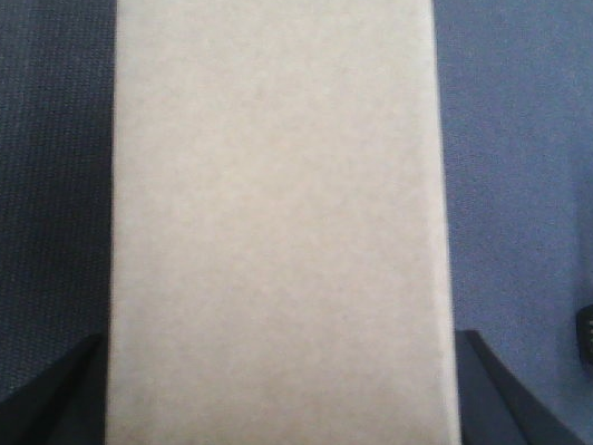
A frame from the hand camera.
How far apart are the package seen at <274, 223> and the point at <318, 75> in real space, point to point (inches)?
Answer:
0.9in.
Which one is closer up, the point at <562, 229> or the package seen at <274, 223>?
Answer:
The package seen at <274, 223>.
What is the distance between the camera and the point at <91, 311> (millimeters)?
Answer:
179mm.
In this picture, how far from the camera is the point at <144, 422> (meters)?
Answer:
0.073m.
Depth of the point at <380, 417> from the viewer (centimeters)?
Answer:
7.3cm.
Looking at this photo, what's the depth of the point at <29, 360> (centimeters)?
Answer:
17.0cm.
